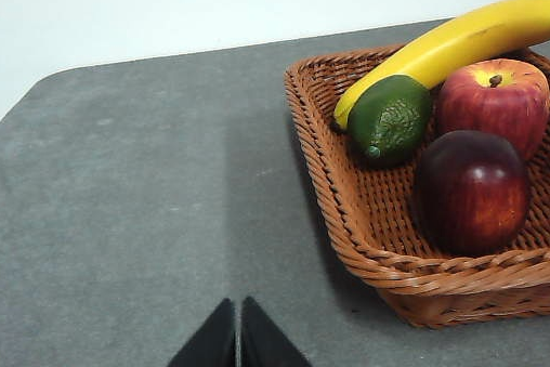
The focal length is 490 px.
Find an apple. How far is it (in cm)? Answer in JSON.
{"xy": [498, 95], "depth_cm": 30.6}
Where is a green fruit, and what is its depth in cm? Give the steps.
Location: (390, 115)
Edges: (363, 159), (415, 82)
Size in pixels = sqrt((415 - 363)^2 + (159 - 82)^2) = 93 px
Real size: about 7.0 cm
Depth = focal length * real size / size in pixels = 490 * 7.0 / 93 = 36.9 cm
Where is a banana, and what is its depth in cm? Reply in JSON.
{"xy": [523, 21], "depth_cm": 36.2}
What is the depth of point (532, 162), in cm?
34.9
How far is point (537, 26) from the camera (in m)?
0.36
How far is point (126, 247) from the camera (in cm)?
34.3
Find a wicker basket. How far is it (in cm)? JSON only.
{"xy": [433, 288], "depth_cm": 20.3}
